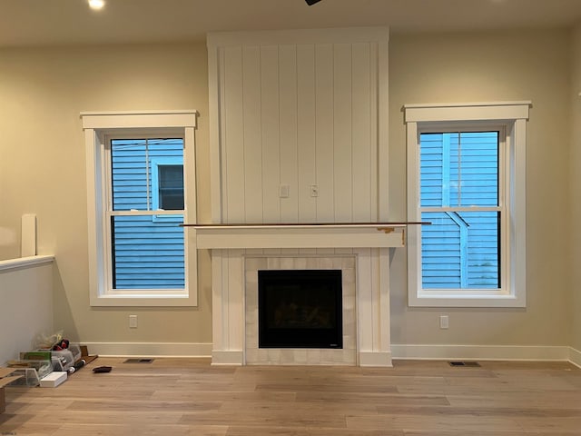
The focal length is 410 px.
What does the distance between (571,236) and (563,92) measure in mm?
1206

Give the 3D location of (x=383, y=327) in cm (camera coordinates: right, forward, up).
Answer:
(76, 332, -89)

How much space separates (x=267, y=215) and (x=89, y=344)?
2.02 metres

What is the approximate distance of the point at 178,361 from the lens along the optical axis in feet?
11.6

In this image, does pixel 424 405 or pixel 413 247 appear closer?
pixel 424 405

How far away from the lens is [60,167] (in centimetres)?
367

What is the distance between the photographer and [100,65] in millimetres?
3615

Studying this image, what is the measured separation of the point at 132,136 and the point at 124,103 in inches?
11.9

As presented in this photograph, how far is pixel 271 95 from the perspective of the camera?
132 inches

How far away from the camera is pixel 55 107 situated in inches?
144

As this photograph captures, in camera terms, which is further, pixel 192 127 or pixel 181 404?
pixel 192 127

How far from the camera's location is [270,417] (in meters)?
2.49

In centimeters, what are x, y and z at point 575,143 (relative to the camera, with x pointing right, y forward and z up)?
(233, 332, 61)

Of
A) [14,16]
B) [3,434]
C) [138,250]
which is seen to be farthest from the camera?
[138,250]

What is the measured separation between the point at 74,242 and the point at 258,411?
7.60 feet

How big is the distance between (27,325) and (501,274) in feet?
13.4

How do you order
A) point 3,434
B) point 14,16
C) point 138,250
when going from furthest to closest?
point 138,250 → point 14,16 → point 3,434

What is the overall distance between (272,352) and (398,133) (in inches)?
84.6

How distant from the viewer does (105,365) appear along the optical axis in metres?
3.43

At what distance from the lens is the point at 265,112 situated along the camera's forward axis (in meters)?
3.37

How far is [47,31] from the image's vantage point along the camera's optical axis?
3324 mm

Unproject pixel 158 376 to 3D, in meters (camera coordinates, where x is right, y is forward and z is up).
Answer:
(-1.03, 3.18, -1.24)
